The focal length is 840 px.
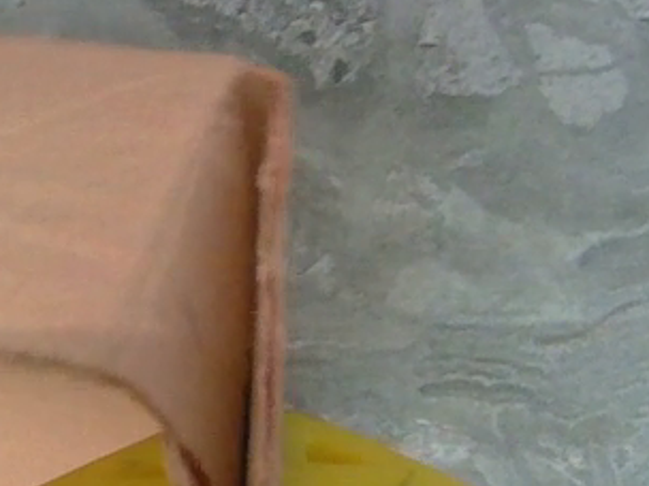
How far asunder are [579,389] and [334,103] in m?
0.058

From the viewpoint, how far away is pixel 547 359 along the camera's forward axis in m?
0.135

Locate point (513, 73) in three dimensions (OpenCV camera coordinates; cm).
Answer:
(2.7, -2.5, 12.4)

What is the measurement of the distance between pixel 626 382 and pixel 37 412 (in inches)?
3.52

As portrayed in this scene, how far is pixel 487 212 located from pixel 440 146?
12mm

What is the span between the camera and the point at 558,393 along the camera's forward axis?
13.7 cm

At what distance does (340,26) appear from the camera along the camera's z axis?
0.123 m

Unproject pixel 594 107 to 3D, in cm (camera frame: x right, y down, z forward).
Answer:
(3.9, -2.0, 12.5)

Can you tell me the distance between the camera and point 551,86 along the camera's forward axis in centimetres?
12.4

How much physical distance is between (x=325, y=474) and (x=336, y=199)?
56mm

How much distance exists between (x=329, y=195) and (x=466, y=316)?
0.028 meters

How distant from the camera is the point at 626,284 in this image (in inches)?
5.19

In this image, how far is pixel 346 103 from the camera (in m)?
0.126

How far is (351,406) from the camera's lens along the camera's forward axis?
5.45 inches

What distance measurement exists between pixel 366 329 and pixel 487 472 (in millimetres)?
30

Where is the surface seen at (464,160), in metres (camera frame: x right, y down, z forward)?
(0.021, -0.013, 0.128)

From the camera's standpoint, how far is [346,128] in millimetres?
127

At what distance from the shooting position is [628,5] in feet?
0.396
